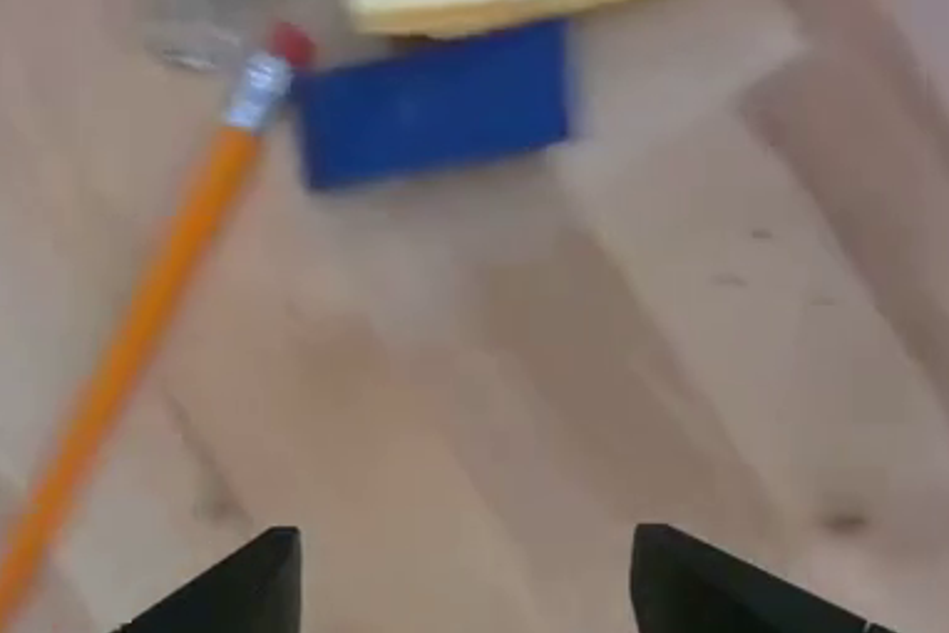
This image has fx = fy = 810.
(1) With the camera looking straight north, which compass direction, east or west, leads from the orange pencil at pixel (279, 60) toward the blue block at pixel (455, 103)?
Solution: East
(2) After img = np.flipud(img), which side of the blue block at pixel (455, 103) is the orange pencil at pixel (279, 60) on, right or left?
Solution: Left
